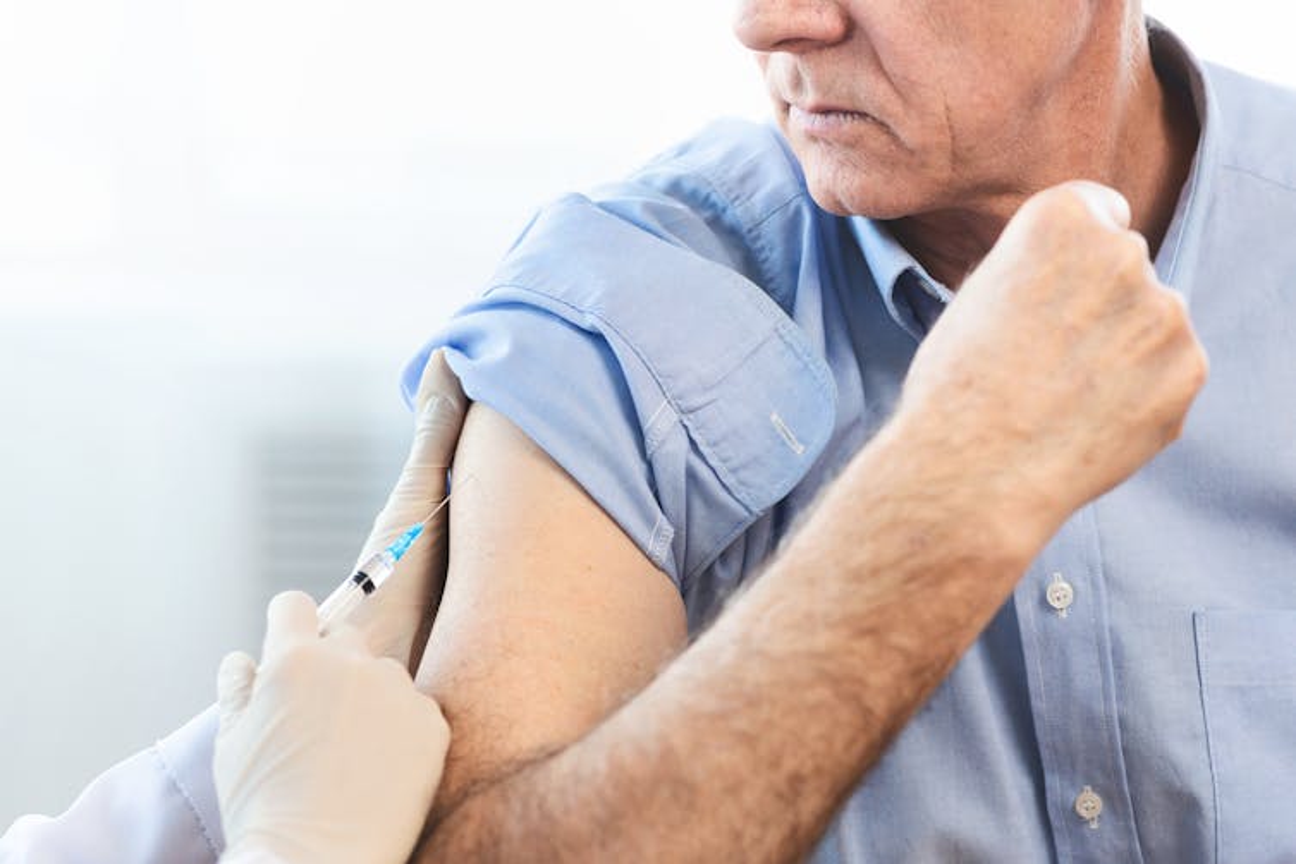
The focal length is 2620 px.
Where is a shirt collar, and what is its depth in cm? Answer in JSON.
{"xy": [1179, 227], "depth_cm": 93.4}
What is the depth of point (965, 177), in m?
0.915
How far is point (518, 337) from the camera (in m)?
0.893
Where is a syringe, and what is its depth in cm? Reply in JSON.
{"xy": [370, 576], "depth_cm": 86.6}
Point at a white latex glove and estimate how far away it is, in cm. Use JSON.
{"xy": [408, 509], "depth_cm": 88.8}
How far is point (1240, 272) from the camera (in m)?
0.931
